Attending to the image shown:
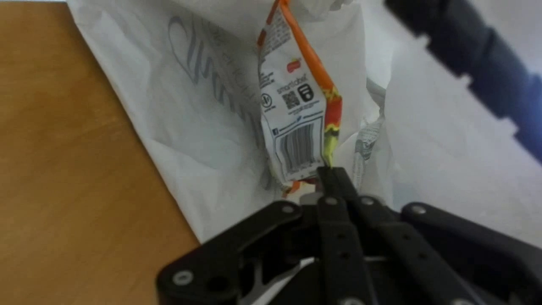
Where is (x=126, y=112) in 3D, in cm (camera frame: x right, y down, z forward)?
(-8.2, -2.3, 17.3)

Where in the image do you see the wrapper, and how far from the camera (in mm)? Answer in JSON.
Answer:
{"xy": [297, 109], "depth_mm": 182}

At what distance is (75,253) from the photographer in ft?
0.449

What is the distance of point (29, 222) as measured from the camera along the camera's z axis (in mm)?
125

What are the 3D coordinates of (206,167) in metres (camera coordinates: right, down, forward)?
(-0.044, 0.010, 0.206)

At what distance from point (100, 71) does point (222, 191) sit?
0.102 meters

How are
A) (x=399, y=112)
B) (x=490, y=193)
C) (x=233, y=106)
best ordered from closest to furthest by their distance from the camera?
(x=490, y=193) → (x=233, y=106) → (x=399, y=112)

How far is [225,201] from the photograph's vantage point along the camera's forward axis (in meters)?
0.214

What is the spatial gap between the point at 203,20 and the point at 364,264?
0.764 ft

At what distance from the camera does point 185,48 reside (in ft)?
0.745

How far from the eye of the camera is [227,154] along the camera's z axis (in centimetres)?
22.6

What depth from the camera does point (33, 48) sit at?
14.3 cm

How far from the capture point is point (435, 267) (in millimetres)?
83

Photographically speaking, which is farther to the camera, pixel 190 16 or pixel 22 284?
pixel 190 16

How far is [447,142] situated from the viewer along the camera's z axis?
0.236 meters

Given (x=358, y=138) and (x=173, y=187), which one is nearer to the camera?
(x=173, y=187)

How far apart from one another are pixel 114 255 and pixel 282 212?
0.092 m

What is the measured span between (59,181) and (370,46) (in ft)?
1.155
